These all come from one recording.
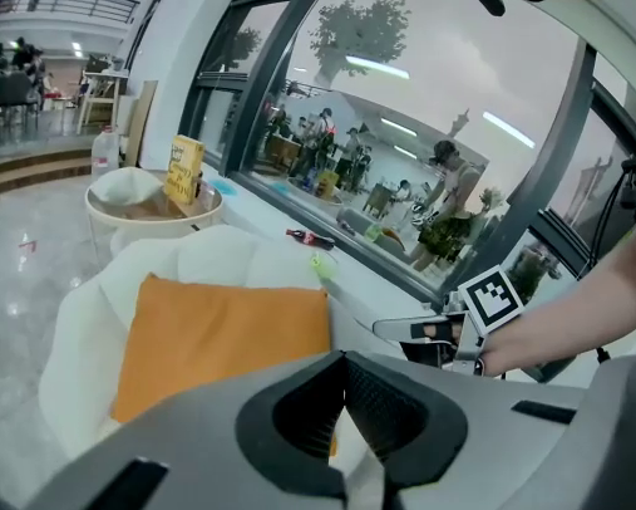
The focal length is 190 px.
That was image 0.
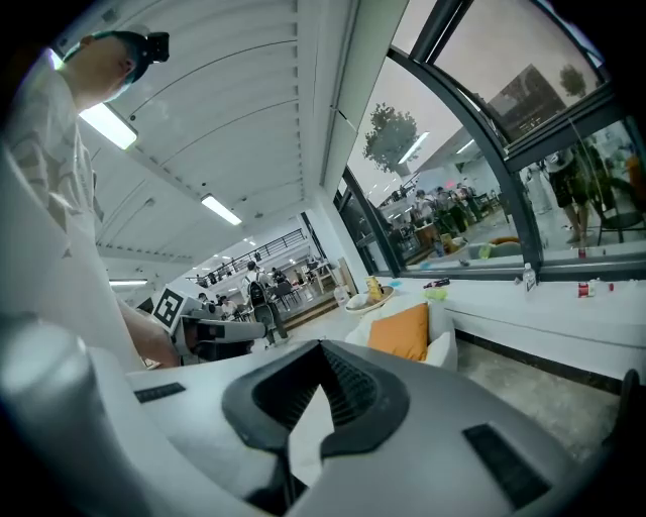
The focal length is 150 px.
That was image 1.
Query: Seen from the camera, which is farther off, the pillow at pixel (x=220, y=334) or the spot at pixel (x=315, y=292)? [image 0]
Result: spot at pixel (x=315, y=292)
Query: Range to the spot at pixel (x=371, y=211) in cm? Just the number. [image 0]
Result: 104.7
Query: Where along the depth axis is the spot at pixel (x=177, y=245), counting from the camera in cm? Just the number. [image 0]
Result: 52.4
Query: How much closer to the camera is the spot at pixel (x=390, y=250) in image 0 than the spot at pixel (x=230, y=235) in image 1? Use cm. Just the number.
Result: 245.9
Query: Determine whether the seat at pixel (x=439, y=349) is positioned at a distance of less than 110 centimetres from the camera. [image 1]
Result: Yes.
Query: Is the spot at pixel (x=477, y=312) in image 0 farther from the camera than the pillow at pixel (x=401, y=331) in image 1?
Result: No.
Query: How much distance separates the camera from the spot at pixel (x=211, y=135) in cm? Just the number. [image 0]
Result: 149.9
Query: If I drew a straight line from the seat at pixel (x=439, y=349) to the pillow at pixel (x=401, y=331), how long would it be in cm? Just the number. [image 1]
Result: 26.0
